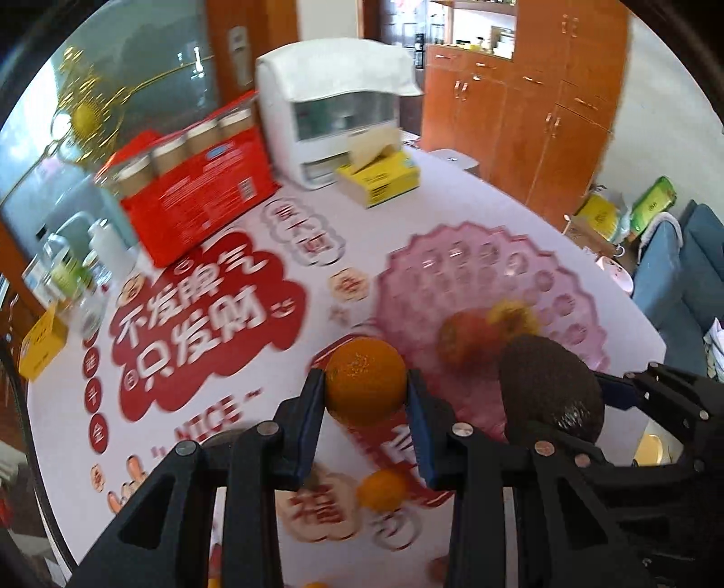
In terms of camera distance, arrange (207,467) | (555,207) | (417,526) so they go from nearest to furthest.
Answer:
(207,467)
(417,526)
(555,207)

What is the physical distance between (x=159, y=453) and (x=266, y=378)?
0.571ft

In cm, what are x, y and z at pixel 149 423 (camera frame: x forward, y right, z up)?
(25.1, -26.3, -14.6)

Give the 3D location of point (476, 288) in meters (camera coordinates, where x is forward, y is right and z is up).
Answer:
(0.343, 0.153, 0.024)

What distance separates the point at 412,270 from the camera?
314mm

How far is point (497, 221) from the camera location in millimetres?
450

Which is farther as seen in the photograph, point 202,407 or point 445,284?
point 445,284

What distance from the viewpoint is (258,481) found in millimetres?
56

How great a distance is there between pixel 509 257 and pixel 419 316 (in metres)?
0.159

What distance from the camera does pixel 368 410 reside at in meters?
0.105

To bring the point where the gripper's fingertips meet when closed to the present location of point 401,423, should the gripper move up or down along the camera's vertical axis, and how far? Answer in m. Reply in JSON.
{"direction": "down", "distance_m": 0.082}

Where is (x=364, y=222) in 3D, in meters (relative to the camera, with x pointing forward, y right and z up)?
(0.449, 0.008, 0.141)

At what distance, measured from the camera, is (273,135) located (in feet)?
1.461

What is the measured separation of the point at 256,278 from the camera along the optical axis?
0.382 m

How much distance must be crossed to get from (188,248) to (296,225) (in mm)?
201

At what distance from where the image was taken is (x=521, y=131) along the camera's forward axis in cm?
128.3

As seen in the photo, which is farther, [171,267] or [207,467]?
[171,267]

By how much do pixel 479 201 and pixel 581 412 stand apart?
0.492 metres

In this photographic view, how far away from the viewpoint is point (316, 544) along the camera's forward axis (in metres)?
0.188

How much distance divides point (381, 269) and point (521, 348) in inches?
10.56

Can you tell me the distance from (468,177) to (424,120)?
1.776 m

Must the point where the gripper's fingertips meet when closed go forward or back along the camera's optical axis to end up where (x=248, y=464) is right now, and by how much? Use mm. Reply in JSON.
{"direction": "back", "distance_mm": 69}

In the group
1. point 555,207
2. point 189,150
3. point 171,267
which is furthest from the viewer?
point 555,207

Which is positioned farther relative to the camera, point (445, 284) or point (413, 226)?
point (413, 226)

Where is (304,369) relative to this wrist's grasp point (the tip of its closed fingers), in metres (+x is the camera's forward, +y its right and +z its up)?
(0.170, -0.062, -0.035)

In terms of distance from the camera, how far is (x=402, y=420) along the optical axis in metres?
0.263

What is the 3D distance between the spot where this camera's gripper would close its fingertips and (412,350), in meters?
0.151
